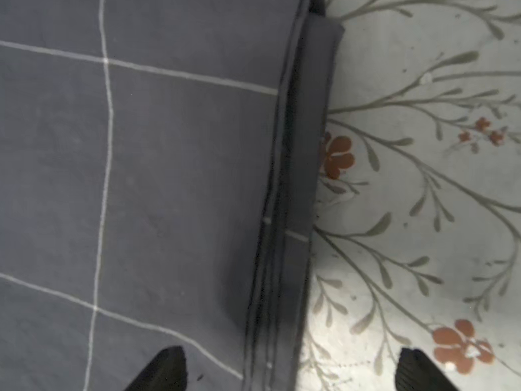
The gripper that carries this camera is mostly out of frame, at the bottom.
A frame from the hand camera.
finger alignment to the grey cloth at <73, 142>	left: 77 mm, then up: 47 mm
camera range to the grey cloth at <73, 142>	115 mm
